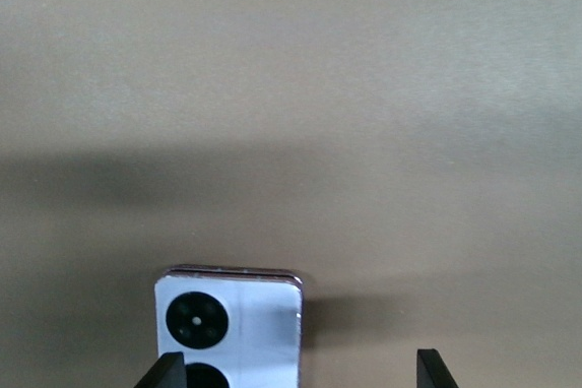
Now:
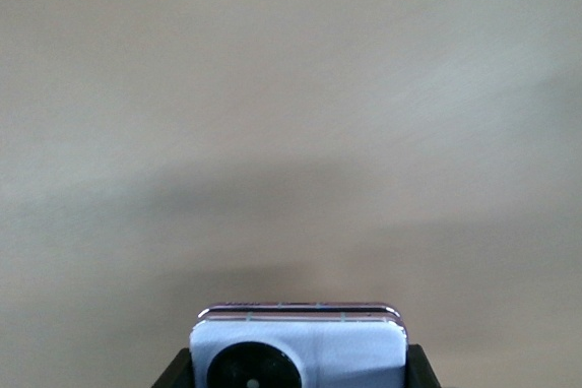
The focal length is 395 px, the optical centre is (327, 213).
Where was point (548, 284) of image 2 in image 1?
out of view
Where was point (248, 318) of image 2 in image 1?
moved
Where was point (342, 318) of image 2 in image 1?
moved
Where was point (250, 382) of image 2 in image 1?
moved
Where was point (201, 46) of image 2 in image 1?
out of view
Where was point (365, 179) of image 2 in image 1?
out of view
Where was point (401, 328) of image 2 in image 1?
moved
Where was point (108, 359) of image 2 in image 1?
[273, 172]
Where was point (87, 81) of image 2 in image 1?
out of view
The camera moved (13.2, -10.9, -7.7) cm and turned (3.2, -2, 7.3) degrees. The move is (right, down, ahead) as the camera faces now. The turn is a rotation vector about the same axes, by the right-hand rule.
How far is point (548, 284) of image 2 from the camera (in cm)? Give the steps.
Match in image 1: out of view, so can't triangulate
Depth by eye: about 25.8 cm
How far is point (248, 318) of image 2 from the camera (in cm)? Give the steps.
Match in image 1: it moved, so can't triangulate
Depth by eye: about 13.1 cm
